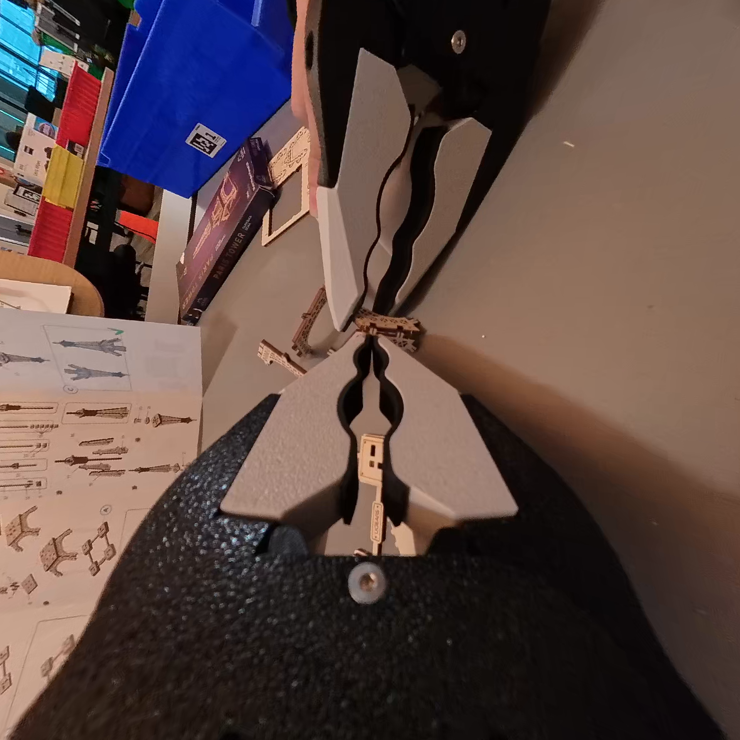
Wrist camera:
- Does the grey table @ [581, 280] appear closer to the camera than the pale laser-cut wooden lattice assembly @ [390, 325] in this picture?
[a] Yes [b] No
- a
